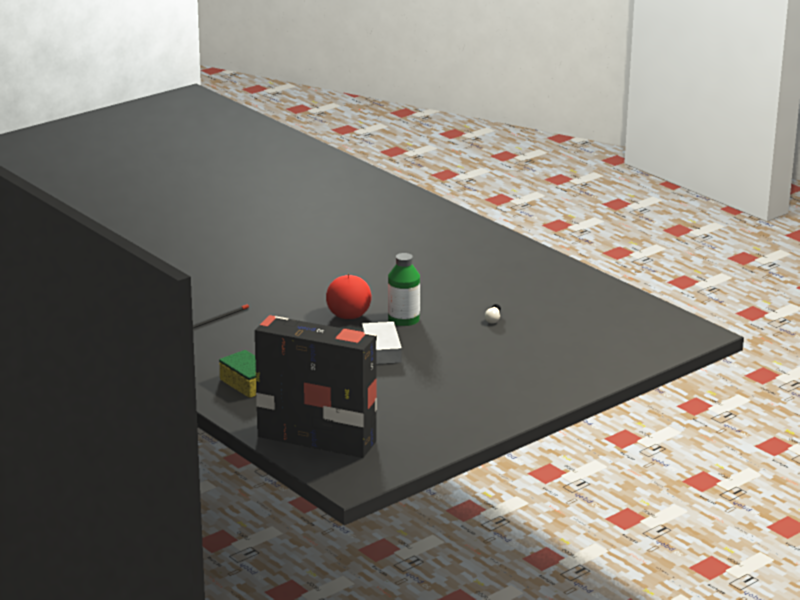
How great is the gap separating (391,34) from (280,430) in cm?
322.8

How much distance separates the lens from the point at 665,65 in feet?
18.445

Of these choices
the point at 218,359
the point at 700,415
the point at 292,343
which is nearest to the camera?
the point at 292,343

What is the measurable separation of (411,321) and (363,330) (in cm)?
10.8

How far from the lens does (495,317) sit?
356.7cm

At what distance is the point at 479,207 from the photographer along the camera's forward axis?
5571mm

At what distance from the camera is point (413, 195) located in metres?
4.113

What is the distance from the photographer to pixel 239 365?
3.345 meters

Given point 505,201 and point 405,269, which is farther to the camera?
point 505,201

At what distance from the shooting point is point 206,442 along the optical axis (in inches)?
172.50

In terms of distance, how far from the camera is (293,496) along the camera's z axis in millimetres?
4181

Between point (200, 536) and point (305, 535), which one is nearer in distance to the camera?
point (200, 536)

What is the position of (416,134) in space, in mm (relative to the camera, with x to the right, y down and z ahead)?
(51, -509, 6075)

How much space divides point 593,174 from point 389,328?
2.405m

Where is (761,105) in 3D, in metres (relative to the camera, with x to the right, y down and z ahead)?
(0.985, -0.530, 5.384)

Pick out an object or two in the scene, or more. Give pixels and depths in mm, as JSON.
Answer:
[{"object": "box", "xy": [316, 385], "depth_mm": 3124}, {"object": "bottle", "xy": [404, 292], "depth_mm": 3541}]

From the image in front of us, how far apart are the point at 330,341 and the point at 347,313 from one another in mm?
472

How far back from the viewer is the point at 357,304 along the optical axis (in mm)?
3554
